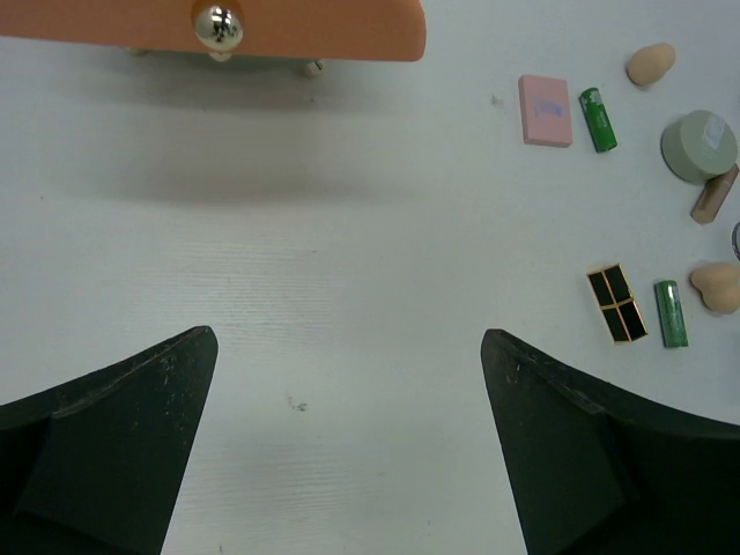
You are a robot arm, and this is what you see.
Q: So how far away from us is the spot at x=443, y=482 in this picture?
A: I'd say 38.1 cm.
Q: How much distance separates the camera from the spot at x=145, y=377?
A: Looks like 10.3 cm.
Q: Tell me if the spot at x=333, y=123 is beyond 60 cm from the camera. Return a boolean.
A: false
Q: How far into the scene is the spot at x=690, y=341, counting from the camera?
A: Roughly 46.4 cm from the viewpoint.
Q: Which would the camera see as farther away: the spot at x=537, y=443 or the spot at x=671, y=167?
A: The spot at x=671, y=167 is more distant.
